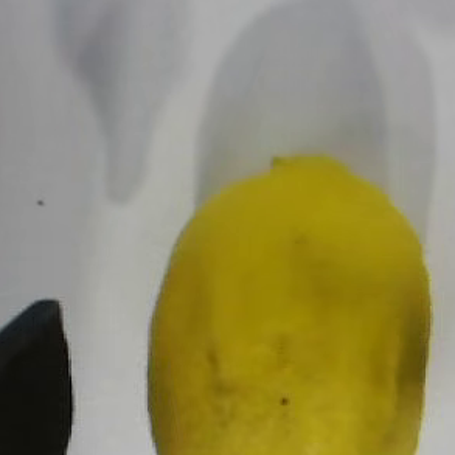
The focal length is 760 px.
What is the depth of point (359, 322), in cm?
10.8
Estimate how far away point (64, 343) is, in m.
0.115
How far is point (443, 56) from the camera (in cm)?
14.0
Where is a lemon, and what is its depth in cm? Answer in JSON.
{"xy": [289, 359], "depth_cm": 10.7}
